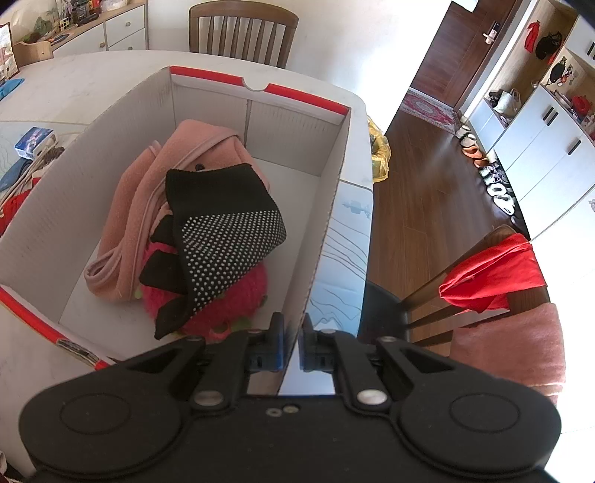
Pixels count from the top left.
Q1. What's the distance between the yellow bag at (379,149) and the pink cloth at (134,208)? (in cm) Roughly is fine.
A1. 121 centimetres.

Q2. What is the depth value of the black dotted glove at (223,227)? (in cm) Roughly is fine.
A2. 18 centimetres.

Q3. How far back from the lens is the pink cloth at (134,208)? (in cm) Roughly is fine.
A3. 19 centimetres.

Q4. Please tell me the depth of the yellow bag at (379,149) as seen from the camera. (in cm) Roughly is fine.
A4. 118 centimetres.

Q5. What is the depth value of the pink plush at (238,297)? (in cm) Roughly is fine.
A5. 18 centimetres.

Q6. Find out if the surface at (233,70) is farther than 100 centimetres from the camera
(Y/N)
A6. N.

